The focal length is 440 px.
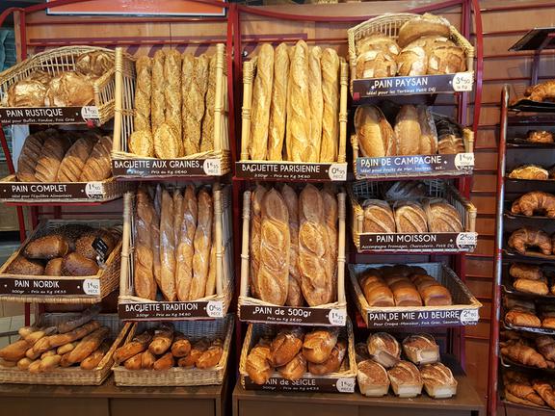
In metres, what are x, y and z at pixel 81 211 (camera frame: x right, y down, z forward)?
(-1.22, 0.02, 2.73)

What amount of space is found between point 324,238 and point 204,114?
0.87 meters

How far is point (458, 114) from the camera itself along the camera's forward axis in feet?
8.22

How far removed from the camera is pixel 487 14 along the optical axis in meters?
2.53

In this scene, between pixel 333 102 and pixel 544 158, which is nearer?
pixel 333 102

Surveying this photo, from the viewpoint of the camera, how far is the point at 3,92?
89.2 inches

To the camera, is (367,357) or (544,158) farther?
(544,158)

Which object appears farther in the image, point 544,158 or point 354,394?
point 544,158

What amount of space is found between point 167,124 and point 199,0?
737mm

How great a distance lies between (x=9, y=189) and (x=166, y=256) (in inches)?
31.9

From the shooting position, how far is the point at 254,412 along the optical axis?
211cm

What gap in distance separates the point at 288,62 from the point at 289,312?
1219mm

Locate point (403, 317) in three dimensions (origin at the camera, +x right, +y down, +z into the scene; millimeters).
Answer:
(580, 505, 2027)

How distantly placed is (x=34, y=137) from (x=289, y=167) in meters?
1.41

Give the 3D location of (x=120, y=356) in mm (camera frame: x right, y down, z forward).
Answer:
(-769, 730, 2151)

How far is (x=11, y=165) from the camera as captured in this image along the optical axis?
2.34m

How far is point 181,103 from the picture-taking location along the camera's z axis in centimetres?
223

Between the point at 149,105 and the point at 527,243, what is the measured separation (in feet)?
7.14

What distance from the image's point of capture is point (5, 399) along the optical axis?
216 centimetres

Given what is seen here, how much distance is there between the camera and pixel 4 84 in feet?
7.35

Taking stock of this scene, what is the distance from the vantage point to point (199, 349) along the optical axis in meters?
2.27
